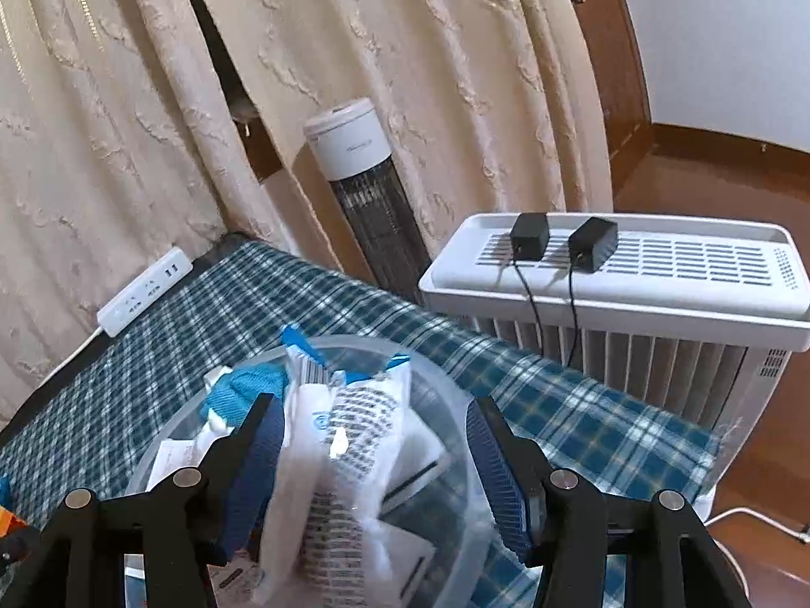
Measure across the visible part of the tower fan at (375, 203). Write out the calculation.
True span ≈ 11.0 cm
Endpoints: (345, 217), (404, 191)
Span in pixels = √((404 - 345)² + (217 - 191)²) = 64 px
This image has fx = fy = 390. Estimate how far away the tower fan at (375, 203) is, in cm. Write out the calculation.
Distance from the camera = focal length × true span / span in pixels = 390 × 11.0 / 64 = 67.0 cm
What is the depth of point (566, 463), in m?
0.152
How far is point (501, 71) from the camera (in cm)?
76.3
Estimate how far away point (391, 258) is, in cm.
70.0
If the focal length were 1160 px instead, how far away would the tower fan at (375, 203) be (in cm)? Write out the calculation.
Distance from the camera = focal length × true span / span in pixels = 1160 × 11.0 / 64 = 199.4 cm
